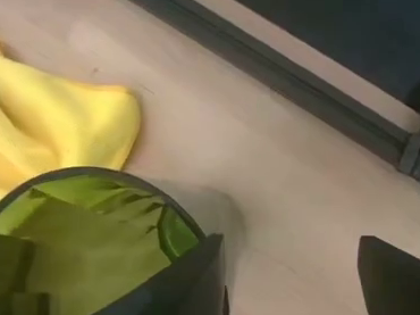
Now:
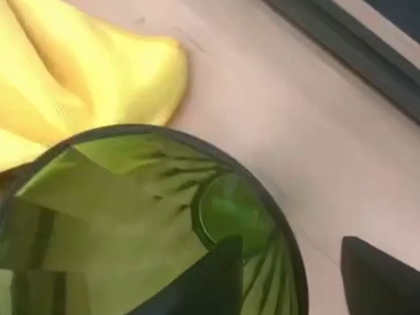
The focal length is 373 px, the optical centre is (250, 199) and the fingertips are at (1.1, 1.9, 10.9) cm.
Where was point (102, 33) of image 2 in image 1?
[59, 87]
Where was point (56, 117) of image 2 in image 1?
[27, 167]
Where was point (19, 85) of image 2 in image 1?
out of view
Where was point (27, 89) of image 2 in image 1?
out of view
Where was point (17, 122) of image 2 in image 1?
out of view
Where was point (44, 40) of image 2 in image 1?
[9, 100]
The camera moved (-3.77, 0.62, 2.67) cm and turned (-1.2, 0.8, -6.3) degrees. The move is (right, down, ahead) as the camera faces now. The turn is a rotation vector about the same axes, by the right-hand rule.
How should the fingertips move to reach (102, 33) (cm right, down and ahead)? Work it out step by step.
Match in image 1: (59, 87)
Lens distortion: small
Without the rotation = (59, 87) rotated by (1.2, -0.8, 6.3) degrees = (65, 57)
Shift in x = 65 - 102 = -37 px
Pixels from centre = 65 - 250 = -185 px
Depth = (focal length * move right - pixels from centre * move ahead) / shift = (373 * (-3.77) - (-185) * 2.67) / (-37) = (-1406.21 - (-493.95)) / (-37) = -912.26 / (-37) = 24.7 cm
Right of the camera = (x - centre x) * depth / focal length = (102 - 250) * 24.7 / 373 = -9.8 cm
Down from the camera = (y - centre y) * depth / focal length = (33 - 199) * 24.7 / 373 = -11.0 cm
Offset = (right, down, depth) - fingertips = (-9.8, -11.0, 24.7) - (1.1, 1.9, 10.9) = (-10.9, -12.9, 13.8) cm
Between the fingers? no
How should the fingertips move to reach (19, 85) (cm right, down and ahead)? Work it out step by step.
Match in image 1: out of view, so can't triangulate
Depth by eye ≈ 23.5 cm
Right of the camera = (x - centre x) * depth / focal length = (19 - 250) * 23.5 / 373 = -14.6 cm
Down from the camera = (y - centre y) * depth / focal length = (85 - 199) * 23.5 / 373 = -7.2 cm
Offset = (right, down, depth) - fingertips = (-14.6, -7.2, 23.5) - (1.1, 1.9, 10.9) = (-15.7, -9.1, 12.6) cm
Between the fingers? no
